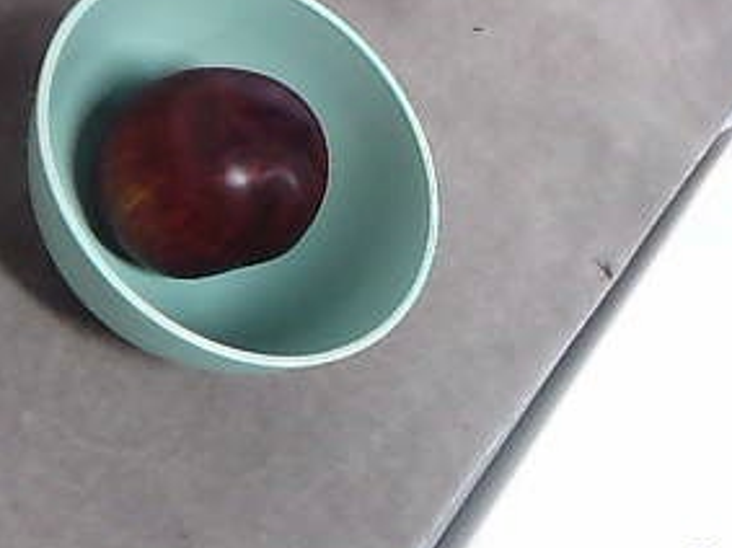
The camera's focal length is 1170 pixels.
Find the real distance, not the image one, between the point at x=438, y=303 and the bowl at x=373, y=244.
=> About 5.6 centimetres
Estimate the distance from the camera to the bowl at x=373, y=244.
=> About 35.9 centimetres
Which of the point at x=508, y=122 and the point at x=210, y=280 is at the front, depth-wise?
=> The point at x=210, y=280
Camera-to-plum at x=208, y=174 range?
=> About 31.1 centimetres
